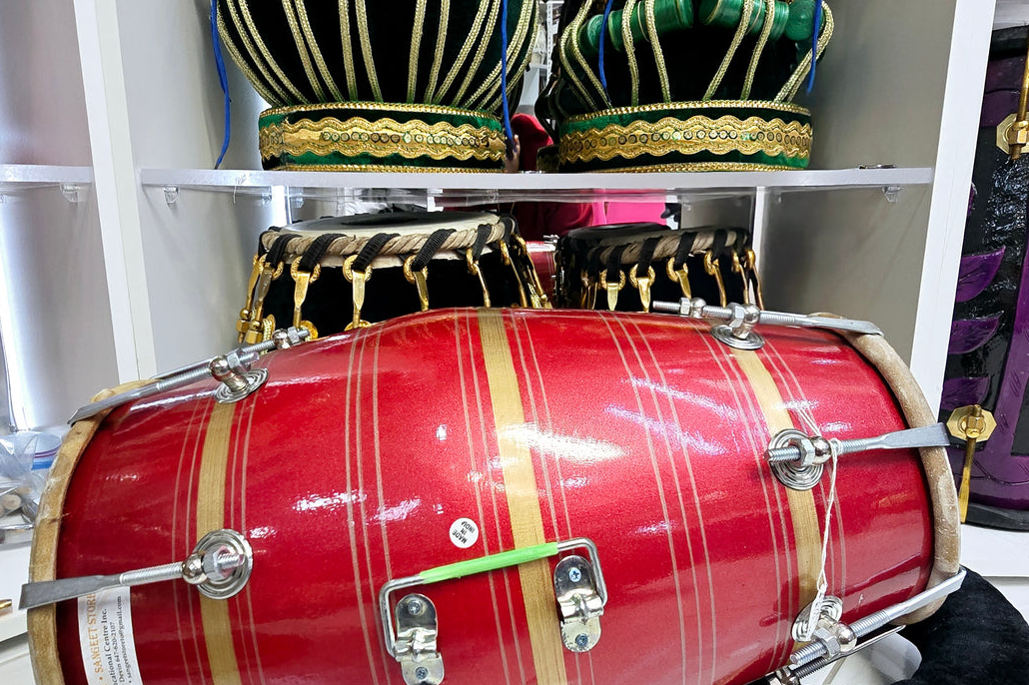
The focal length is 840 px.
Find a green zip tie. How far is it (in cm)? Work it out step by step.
Location: (488, 563)
Opposite edges: (411, 579), (560, 547)
Span in pixels = √((560 - 411)² + (579 - 547)²) = 152 px
Real span ≈ 7.1 cm
Depth = focal length · real span / span in pixels = 840 · 7.1 / 152 = 39.2 cm
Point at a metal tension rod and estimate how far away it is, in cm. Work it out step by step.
Location: (216, 369)
Opposite edges: (68, 421), (305, 342)
Span in pixels = √((305 - 68)² + (421 - 342)²) = 250 px
Real span ≈ 13.6 cm
Depth = focal length · real span / span in pixels = 840 · 13.6 / 250 = 45.7 cm
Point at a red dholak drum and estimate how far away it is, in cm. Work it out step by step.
Location: (465, 545)
Opposite edges: (30, 629), (938, 449)
Span in pixels = √((938 - 30)² + (629 - 449)²) = 926 px
Real span ≈ 45.4 cm
Depth = focal length · real span / span in pixels = 840 · 45.4 / 926 = 41.2 cm
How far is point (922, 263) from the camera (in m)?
0.673
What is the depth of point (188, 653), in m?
0.399
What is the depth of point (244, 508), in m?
0.401
